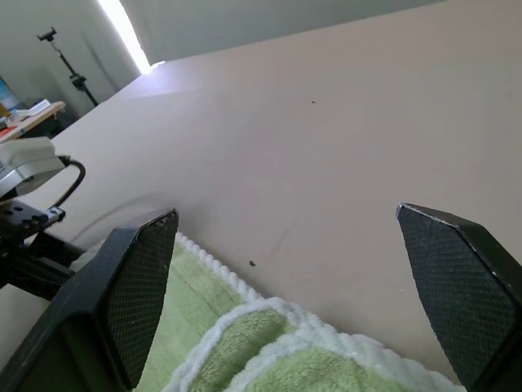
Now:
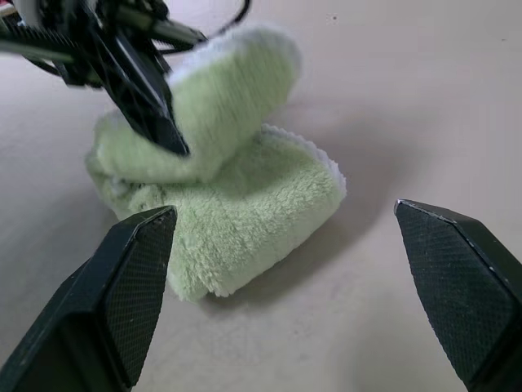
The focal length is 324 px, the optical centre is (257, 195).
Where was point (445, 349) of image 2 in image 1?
on the gripper
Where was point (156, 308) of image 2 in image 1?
on the gripper
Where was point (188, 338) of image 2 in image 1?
out of view
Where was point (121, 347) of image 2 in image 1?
on the gripper
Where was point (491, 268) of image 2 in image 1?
on the gripper
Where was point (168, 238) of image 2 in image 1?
on the gripper
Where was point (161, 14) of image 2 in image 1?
moved
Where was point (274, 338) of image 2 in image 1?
out of view
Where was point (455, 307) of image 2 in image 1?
on the gripper
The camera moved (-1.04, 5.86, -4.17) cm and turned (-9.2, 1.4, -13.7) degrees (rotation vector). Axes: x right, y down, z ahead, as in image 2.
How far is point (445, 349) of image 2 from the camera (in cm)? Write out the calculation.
Match in image 1: it moves with the camera, so can't triangulate
Depth ~ 7.5 cm
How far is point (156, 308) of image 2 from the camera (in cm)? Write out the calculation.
Match in image 1: it moves with the camera, so can't triangulate
Depth ~ 8.2 cm
